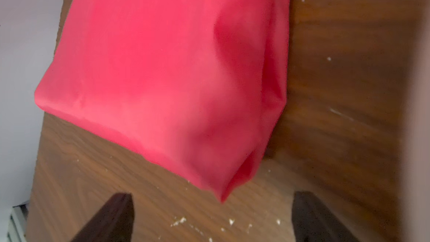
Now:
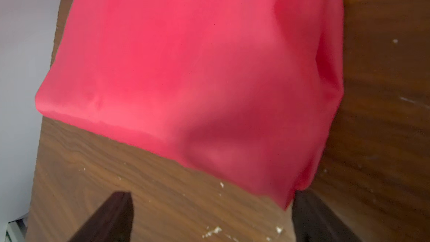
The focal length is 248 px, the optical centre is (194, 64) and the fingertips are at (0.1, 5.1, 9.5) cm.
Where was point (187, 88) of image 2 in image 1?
[150, 93]
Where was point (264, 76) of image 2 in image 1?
[205, 89]
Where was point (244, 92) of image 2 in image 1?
[189, 102]
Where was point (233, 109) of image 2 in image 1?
[179, 115]
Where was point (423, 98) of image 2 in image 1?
[348, 111]
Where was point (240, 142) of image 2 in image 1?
[185, 144]
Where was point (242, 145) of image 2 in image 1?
[186, 146]
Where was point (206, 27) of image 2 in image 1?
[165, 43]
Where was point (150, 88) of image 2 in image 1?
[123, 91]
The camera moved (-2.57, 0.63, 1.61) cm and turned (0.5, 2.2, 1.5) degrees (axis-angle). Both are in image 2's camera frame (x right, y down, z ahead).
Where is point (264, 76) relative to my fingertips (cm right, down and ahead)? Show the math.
Same point in image 1: (205, 89)
Lens distortion: small
With the camera's turn undone = (205, 89) rotated by (-0.5, -2.2, -1.5) degrees = (196, 91)
Parallax in x = 196 - 264 = -68 px
Pixels from centre = 196 - 194 = 2 px
Depth = (focal length × move right - pixels from centre × move ahead) / parallax = (248 × (-2.57) - 2 × 1.61) / (-68) = (-637.36 - 3.22) / (-68) = -640.58 / (-68) = 9.4 cm
Right of the camera = (x - centre x) × depth / focal length = (264 - 194) × 9.4 / 248 = 2.7 cm
Down from the camera = (y - centre y) × depth / focal length = (76 - 64) × 9.4 / 248 = 0.5 cm
From the fingertips = (right, down, depth) - fingertips = (2.7, 0.5, 9.4) - (0.1, 5.1, 9.5) = (2.6, -4.6, -0.1) cm
Would the fingertips close on that exact spot? no
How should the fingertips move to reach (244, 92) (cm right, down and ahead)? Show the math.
Same point in image 1: (189, 102)
Lens distortion: small
With the camera's turn undone = (189, 102) rotated by (-0.5, -2.2, -1.5) degrees = (180, 105)
Parallax in x = 180 - 244 = -64 px
Pixels from centre = 180 - 194 = -14 px
Depth = (focal length × move right - pixels from centre × move ahead) / parallax = (248 × (-2.57) - (-14) × 1.61) / (-64) = (-637.36 - (-22.54)) / (-64) = -614.82 / (-64) = 9.6 cm
Right of the camera = (x - centre x) × depth / focal length = (244 - 194) × 9.6 / 248 = 1.9 cm
Down from the camera = (y - centre y) × depth / focal length = (92 - 64) × 9.6 / 248 = 1.1 cm
From the fingertips = (right, down, depth) - fingertips = (1.9, 1.1, 9.6) - (0.1, 5.1, 9.5) = (1.8, -4.0, 0.1) cm
Would the fingertips close on that exact spot? no
